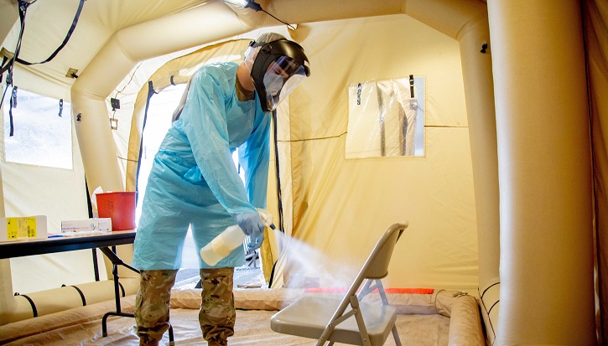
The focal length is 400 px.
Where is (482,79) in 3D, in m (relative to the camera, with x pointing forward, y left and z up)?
(2.44, -1.08, 0.57)

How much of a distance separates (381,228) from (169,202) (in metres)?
2.04

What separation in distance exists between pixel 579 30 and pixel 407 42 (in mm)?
1979

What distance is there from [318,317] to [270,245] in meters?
2.08

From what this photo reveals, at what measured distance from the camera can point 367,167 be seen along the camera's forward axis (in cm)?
325

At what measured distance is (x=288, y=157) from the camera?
11.5 feet

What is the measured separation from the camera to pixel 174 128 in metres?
1.58

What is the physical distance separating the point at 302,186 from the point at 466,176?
4.31ft

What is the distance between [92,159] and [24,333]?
4.79ft

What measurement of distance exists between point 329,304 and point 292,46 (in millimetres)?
1088

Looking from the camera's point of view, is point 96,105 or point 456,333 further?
point 96,105

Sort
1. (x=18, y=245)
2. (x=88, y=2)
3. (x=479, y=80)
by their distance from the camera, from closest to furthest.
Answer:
(x=18, y=245), (x=479, y=80), (x=88, y=2)

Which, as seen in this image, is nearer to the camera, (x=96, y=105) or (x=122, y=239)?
(x=122, y=239)

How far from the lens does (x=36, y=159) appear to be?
3354 mm

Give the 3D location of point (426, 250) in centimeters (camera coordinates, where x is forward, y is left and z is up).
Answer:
(307, -93, -60)

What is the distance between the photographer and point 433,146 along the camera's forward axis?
3.11 meters

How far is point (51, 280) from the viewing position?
3373 millimetres

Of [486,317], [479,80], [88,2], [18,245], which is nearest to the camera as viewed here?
[18,245]

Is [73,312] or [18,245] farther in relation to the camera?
[73,312]

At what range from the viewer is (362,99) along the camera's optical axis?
331 cm

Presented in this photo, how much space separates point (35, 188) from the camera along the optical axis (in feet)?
10.8

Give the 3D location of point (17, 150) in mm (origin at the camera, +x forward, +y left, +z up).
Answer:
(3201, 2281, 180)

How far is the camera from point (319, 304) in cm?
175
